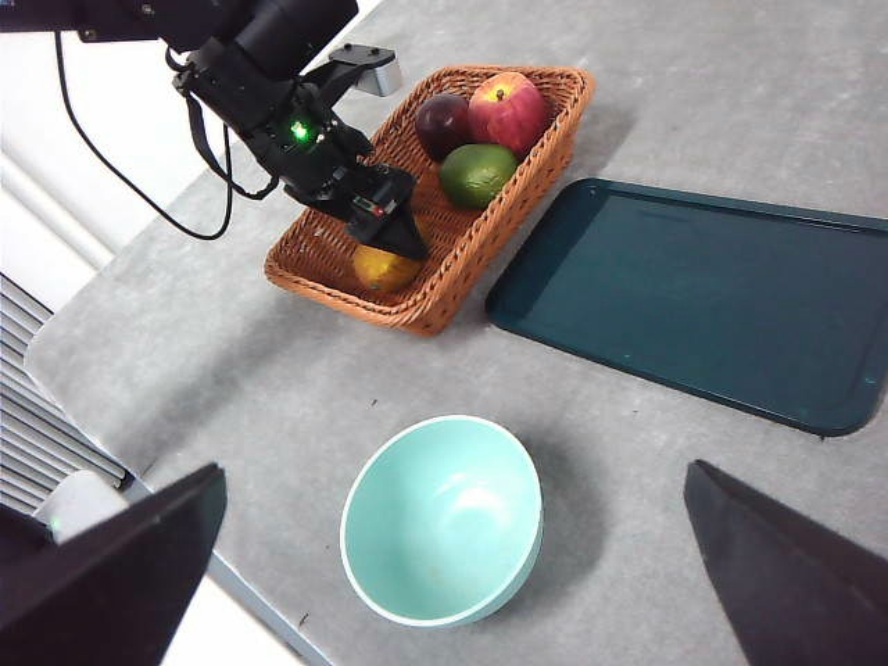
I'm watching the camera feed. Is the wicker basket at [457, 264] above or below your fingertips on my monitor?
above
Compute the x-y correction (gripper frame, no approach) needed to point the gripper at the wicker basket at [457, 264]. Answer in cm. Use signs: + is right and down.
0.1, 4.7
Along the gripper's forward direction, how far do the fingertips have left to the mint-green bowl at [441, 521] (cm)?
23.1
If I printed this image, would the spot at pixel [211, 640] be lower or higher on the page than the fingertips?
lower
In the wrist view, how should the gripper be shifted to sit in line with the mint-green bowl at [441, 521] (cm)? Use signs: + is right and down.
-0.9, 19.1
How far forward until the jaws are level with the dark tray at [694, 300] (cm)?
30.6
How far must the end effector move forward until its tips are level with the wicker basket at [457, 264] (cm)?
33.8
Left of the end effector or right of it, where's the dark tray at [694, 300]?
right
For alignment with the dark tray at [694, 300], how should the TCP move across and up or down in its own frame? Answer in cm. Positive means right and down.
16.4, 6.4
